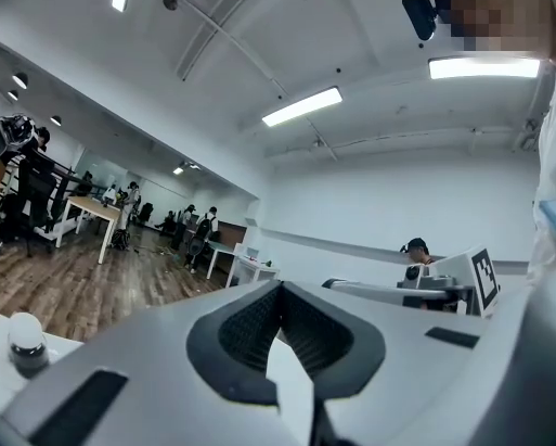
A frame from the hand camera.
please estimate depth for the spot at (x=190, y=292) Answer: It's roughly 8 feet from the lens.
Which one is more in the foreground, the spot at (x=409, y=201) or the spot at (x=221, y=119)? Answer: The spot at (x=409, y=201) is closer to the camera.
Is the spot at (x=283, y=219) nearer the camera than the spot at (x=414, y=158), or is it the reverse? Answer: That's the spot at (x=414, y=158).
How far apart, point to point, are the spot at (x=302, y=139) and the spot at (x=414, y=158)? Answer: About 7 feet.
